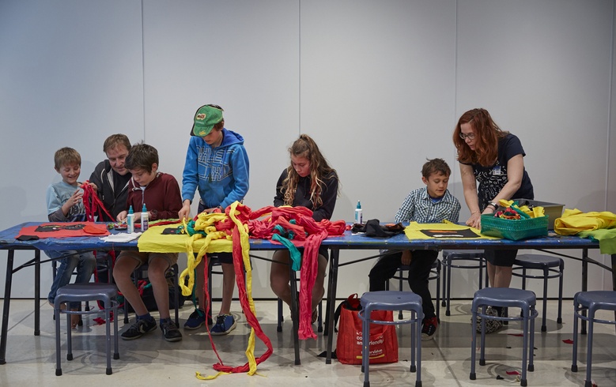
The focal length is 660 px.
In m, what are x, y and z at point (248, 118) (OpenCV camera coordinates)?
(-0.51, -0.65, 5.71)

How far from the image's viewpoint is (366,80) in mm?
5691

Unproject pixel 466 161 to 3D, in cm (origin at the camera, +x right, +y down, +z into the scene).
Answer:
(113, -23, 476)

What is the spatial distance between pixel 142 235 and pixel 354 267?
2.21 metres

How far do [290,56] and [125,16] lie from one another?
145 cm

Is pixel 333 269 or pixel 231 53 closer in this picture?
pixel 333 269

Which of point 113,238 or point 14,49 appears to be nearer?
point 113,238

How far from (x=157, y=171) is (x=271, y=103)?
112 cm

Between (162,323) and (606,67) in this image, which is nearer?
(162,323)

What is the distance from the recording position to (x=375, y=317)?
160 inches

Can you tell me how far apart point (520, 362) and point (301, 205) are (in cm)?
177

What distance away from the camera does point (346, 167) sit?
5746mm

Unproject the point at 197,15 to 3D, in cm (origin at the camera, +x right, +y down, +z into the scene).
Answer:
(-94, -152, 565)

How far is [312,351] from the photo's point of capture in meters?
4.47

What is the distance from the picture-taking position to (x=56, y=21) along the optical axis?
566cm

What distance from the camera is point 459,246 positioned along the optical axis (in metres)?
4.05

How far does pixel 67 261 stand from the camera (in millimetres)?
4832

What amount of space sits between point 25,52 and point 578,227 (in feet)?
15.1

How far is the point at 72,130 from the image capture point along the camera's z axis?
5738 mm

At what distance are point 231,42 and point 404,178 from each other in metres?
1.89

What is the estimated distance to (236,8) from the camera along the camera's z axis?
222 inches
